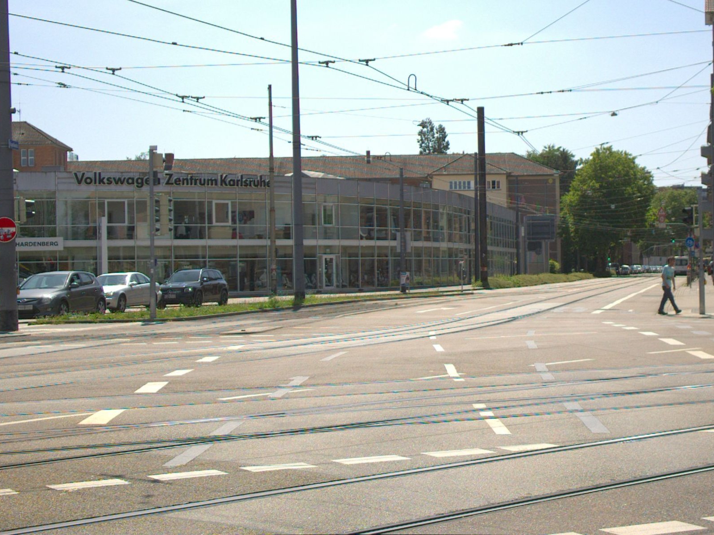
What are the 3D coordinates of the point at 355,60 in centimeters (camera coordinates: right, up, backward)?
(-3, 411, -3061)

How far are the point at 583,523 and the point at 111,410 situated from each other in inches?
306

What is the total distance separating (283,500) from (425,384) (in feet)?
29.4

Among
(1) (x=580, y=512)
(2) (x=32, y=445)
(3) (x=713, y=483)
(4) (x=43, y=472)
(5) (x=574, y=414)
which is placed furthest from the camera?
(5) (x=574, y=414)

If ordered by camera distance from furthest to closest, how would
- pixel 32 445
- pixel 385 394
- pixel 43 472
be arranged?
1. pixel 385 394
2. pixel 32 445
3. pixel 43 472

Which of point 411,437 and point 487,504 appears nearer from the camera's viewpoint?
point 487,504

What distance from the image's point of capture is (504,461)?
1102 cm

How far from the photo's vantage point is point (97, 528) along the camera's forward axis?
8.55 meters

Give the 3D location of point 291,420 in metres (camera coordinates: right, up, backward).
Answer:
(-0.60, -1.39, -14.03)

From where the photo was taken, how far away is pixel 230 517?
8525 mm

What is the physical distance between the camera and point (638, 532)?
8.07 m

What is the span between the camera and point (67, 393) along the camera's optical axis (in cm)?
1776

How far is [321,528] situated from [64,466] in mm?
3460

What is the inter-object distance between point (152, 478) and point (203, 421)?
3.98 m

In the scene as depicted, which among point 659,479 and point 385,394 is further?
point 385,394

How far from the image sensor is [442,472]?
10.5 meters

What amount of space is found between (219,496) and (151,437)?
11.3 feet

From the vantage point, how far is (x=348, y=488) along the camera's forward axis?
984cm

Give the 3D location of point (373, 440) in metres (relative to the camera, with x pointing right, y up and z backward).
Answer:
(0.13, -1.39, -12.34)

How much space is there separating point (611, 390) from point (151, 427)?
5688mm

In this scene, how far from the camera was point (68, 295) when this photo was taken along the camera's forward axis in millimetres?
43790

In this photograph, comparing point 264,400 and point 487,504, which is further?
point 264,400

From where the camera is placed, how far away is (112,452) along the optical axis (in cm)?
1186
